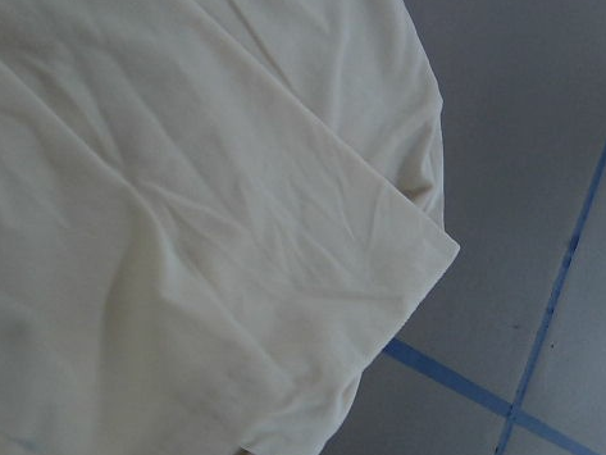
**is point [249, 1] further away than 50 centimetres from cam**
Nope

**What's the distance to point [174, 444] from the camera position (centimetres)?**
22.4 centimetres

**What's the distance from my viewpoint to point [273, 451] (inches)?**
9.6 inches

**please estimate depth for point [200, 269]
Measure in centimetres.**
22.5 centimetres

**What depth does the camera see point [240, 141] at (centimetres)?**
23.3 centimetres

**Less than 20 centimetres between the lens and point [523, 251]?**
Nope

